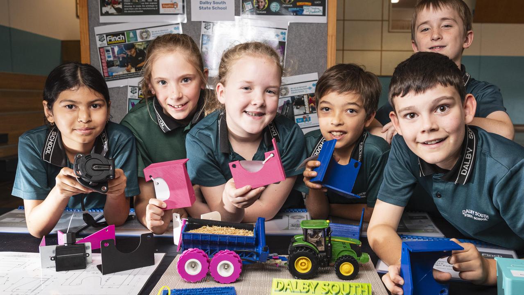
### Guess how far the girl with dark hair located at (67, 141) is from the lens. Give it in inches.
52.4 in.

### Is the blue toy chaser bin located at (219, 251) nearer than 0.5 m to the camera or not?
Nope.

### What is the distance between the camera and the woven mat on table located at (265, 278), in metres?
1.040 m.

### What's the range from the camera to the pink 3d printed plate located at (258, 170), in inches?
47.5 in.

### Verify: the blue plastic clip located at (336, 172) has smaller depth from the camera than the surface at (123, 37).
Yep.

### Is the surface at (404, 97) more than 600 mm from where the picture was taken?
Yep.

